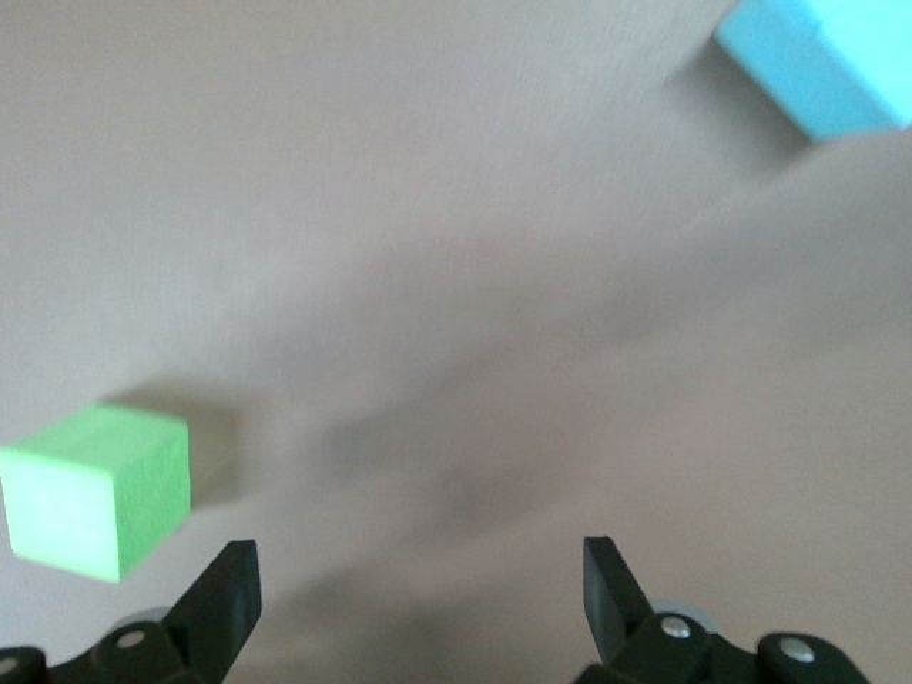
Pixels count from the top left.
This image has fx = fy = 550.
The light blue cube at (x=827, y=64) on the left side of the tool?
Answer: No.
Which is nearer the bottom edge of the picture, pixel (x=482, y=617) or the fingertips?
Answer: Pixel (x=482, y=617) is nearer the bottom of the picture than the fingertips.
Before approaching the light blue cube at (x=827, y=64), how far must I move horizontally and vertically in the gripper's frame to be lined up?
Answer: Go 12.9 centimetres right and 14.7 centimetres up.
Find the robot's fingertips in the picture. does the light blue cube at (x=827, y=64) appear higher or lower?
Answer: In the picture, the light blue cube at (x=827, y=64) appears higher than the robot's fingertips.
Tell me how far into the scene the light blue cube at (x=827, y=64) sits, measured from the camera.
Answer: Roughly 17.6 centimetres from the viewpoint.
